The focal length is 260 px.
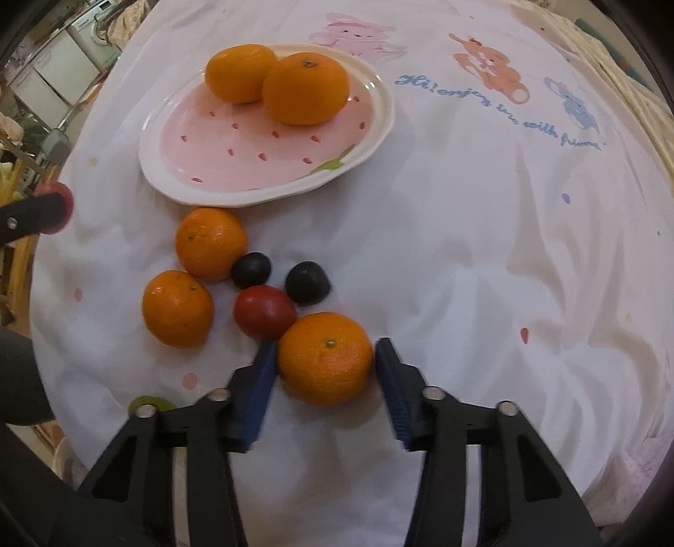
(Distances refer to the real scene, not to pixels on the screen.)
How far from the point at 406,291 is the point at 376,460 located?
0.092 metres

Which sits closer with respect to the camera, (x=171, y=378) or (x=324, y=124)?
(x=171, y=378)

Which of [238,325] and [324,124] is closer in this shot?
[238,325]

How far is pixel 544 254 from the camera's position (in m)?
0.135

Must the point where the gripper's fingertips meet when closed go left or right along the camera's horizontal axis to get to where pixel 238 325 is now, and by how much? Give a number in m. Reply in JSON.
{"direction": "left", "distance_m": 0.045}

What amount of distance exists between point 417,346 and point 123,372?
0.179 metres

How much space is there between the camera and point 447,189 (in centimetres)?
14.8

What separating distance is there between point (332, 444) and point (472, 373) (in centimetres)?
8.2

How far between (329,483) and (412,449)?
2.80 inches

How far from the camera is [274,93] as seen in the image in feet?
0.461

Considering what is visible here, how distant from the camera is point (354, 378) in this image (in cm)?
10.2

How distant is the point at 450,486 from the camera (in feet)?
0.132

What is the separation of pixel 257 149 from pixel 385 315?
146 mm

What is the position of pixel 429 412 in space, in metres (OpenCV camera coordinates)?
(0.032, 0.042, 0.070)

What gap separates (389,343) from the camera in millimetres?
111

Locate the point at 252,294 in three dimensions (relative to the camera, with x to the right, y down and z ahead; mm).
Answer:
(-37, 7, 125)

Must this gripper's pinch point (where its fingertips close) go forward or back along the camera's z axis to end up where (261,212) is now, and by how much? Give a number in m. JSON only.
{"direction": "forward", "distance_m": 0.024}

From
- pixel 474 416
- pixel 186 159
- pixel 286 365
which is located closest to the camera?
pixel 474 416

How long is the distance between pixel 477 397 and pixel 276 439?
10.8 cm

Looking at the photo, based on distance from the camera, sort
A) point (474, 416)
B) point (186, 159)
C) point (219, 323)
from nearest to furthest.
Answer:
1. point (474, 416)
2. point (219, 323)
3. point (186, 159)

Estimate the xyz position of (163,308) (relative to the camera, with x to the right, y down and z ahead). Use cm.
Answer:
(-8.2, 1.4, 11.2)

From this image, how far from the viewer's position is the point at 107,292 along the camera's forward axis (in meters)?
0.138

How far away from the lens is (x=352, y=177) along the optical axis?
15.3cm

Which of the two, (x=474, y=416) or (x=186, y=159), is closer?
(x=474, y=416)

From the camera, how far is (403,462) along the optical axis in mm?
105

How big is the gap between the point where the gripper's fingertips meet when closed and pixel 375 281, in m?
0.045

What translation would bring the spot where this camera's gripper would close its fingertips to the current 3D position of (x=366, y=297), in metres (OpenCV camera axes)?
(0.020, -0.027, 0.009)
